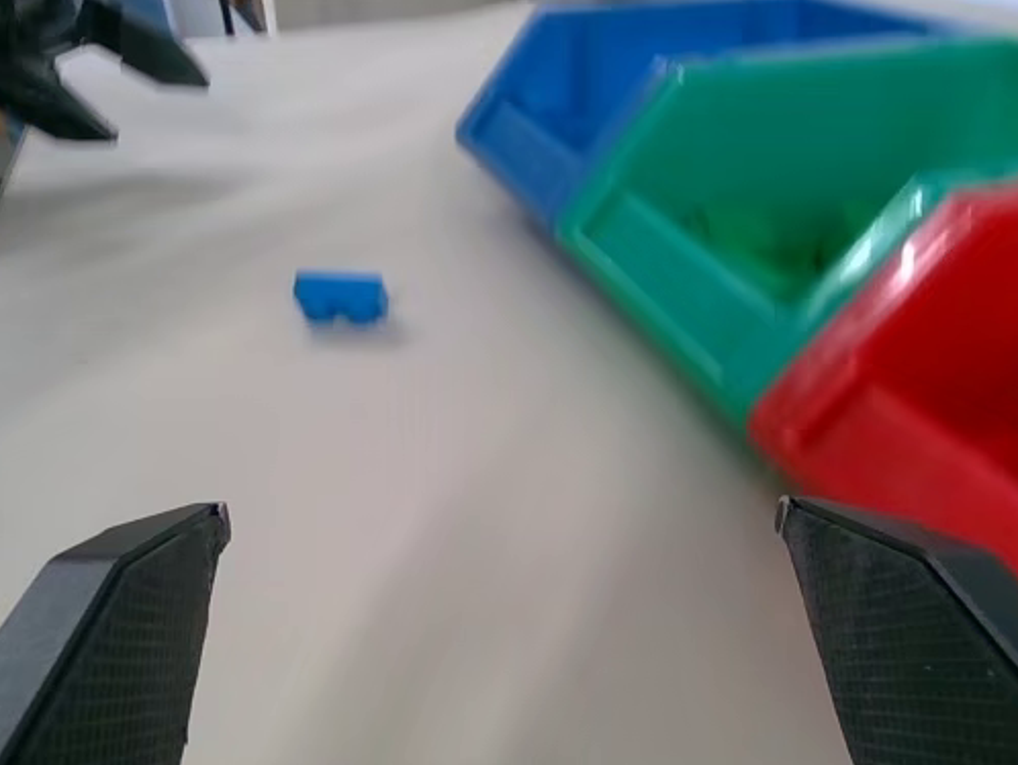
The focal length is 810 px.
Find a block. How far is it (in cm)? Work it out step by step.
Pixel: (340, 295)
Opposite edges: (295, 298), (387, 298)
Apparent size = 387 - 295 = 92 px
True size ~ 3.3 cm
Distance from the camera = focal length * true size / apparent size = 810 * 3.3 / 92 = 29.1 cm
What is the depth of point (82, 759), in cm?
6.4
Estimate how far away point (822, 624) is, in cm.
9.3
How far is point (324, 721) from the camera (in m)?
0.162
